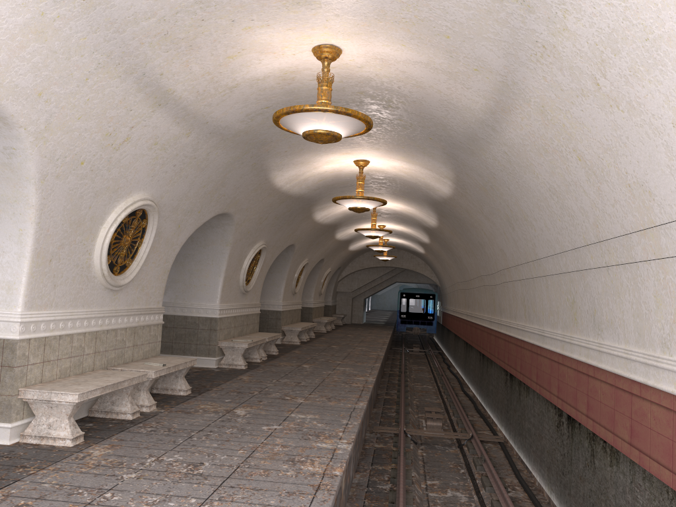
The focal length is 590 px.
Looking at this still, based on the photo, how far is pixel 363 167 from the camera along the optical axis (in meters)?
10.7

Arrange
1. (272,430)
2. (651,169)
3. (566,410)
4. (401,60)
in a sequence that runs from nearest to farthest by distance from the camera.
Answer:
(651,169)
(401,60)
(272,430)
(566,410)

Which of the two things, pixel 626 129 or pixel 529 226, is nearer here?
pixel 626 129

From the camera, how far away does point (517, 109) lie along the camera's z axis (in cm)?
544

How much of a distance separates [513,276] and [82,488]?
7.61 metres

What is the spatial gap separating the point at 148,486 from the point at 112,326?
320 cm

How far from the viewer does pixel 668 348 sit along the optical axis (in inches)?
172

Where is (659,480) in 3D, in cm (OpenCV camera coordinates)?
(256, 181, 466)

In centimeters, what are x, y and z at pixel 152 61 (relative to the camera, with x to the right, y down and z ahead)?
(-167, -173, 527)

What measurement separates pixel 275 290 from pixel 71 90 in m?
12.8

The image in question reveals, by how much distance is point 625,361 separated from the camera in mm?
5179

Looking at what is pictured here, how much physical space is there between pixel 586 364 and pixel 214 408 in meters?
4.54

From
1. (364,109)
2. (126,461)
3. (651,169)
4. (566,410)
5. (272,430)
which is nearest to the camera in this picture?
(651,169)

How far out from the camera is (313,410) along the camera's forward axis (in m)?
7.76

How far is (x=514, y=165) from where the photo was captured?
6755 mm

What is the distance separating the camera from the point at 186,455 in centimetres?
540

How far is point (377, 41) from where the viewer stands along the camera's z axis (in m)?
5.55

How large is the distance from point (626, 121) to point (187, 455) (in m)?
4.58

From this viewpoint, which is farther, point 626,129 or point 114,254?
point 114,254

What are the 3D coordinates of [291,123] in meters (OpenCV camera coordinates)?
(-0.45, -1.27, 5.71)

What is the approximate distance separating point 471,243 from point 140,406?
27.2ft

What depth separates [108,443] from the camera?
18.6 feet
